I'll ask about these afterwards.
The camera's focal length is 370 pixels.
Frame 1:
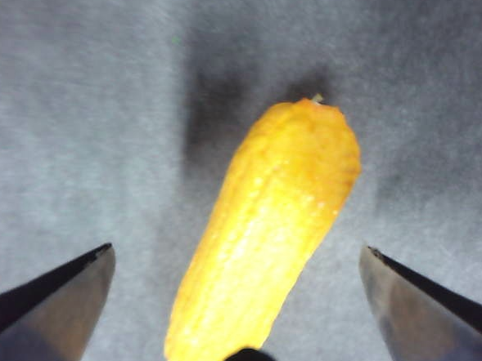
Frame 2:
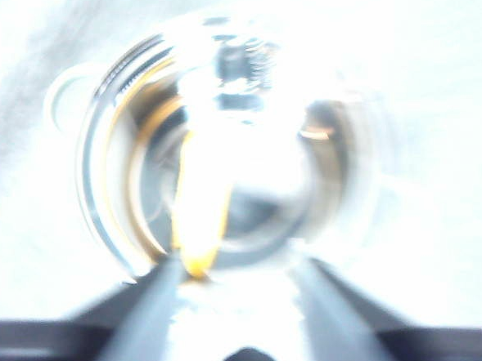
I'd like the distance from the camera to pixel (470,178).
0.417 metres
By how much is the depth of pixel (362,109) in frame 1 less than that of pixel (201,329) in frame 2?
0.232 metres
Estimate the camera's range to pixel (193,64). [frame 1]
0.154 metres
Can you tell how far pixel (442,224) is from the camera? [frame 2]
0.406 metres
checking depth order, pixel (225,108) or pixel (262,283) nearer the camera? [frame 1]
Pixel (262,283)
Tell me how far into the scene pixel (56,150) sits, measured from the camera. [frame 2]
0.399 metres
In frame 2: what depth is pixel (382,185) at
0.410 metres
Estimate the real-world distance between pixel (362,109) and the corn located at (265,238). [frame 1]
0.066 metres
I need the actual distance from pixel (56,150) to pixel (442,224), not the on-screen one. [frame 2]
0.426 metres
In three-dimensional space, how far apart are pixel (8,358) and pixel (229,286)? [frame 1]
0.072 metres
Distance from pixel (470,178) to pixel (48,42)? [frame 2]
0.498 metres
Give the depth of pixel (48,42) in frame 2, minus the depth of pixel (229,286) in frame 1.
0.284 metres
